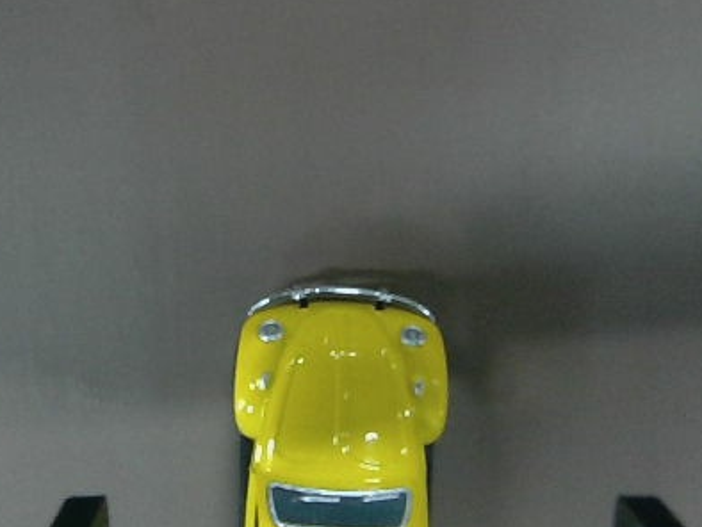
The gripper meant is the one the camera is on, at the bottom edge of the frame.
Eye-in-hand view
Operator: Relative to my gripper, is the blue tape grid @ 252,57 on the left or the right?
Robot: left
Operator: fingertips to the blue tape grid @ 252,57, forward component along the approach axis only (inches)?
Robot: 1.7 inches
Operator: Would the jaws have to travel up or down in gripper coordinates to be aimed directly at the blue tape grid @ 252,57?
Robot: up
